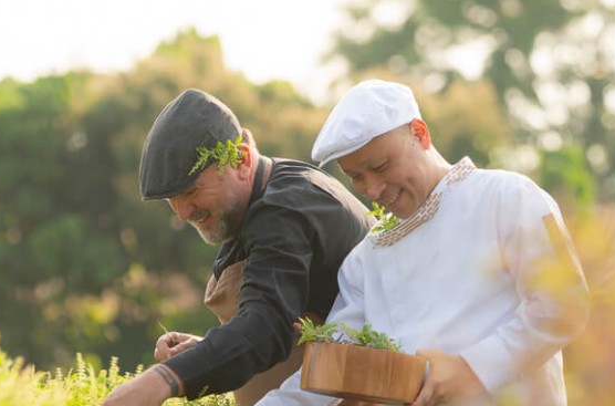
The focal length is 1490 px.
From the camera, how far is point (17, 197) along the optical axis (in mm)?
33717

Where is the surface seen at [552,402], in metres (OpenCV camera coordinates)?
(0.50, 0.41, 3.09)

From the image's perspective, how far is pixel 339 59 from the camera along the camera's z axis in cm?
4215

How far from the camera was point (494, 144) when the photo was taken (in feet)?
114

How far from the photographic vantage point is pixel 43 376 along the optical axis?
431cm

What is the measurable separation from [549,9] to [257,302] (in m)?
38.2

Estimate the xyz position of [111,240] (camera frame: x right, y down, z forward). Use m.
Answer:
(-4.42, 0.85, 33.29)

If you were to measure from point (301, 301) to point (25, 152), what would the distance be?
30.3 metres

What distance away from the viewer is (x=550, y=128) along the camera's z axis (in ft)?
140

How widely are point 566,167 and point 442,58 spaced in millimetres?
7086

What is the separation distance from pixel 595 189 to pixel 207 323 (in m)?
13.6

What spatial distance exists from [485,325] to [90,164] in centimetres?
3066

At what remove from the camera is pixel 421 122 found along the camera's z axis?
4417 millimetres

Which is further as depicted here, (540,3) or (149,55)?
(540,3)

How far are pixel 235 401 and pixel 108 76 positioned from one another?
2908cm

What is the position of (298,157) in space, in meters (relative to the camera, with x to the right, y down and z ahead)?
(-0.20, -0.94, 30.96)

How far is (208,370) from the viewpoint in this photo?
4.37m

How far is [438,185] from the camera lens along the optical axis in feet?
14.3

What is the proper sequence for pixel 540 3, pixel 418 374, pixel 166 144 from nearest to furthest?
pixel 418 374, pixel 166 144, pixel 540 3

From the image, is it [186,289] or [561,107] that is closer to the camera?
[186,289]

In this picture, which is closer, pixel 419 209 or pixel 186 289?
pixel 419 209

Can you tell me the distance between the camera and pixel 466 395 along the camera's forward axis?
4.02m

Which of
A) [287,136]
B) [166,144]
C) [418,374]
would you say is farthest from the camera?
[287,136]
